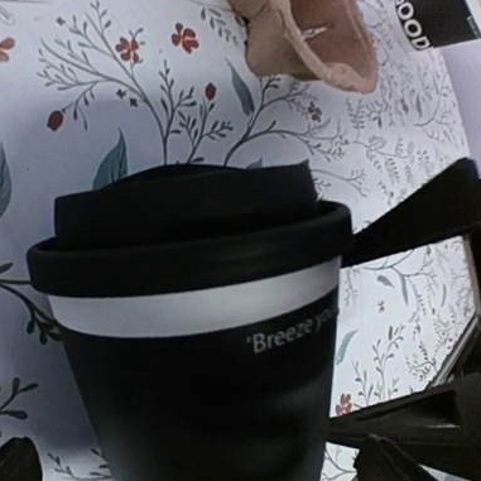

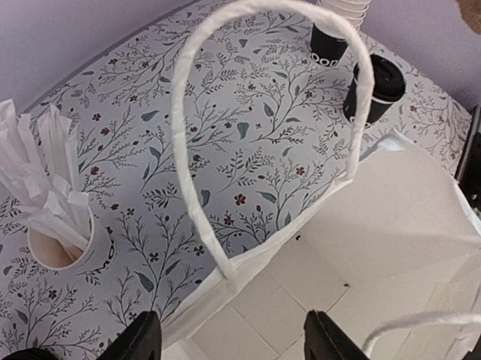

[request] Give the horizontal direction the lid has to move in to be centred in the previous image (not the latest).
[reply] Right
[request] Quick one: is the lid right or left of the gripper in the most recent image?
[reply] Right
